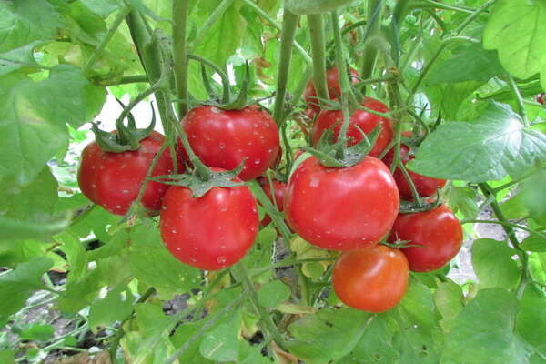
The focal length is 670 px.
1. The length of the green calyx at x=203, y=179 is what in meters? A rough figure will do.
0.06 metres
